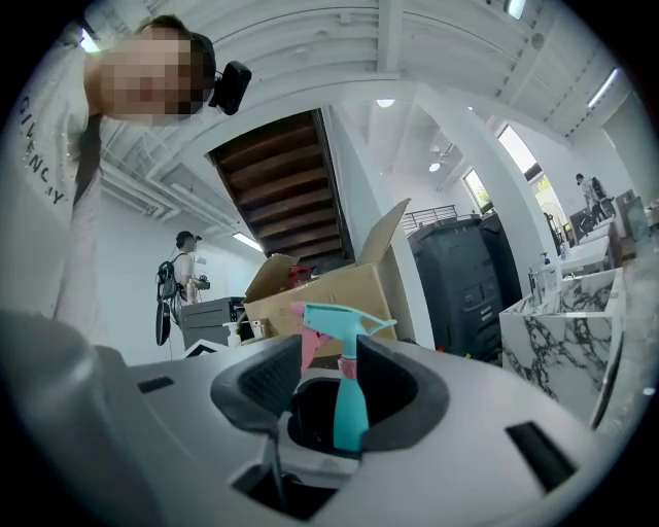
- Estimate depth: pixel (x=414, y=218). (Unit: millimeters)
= 5338
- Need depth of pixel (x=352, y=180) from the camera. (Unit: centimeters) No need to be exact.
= 122
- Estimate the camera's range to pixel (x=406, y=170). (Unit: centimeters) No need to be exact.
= 528
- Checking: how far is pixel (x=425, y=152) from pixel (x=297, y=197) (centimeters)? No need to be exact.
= 561
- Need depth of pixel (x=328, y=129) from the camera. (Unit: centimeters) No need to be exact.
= 146
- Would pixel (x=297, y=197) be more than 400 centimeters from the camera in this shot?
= nope
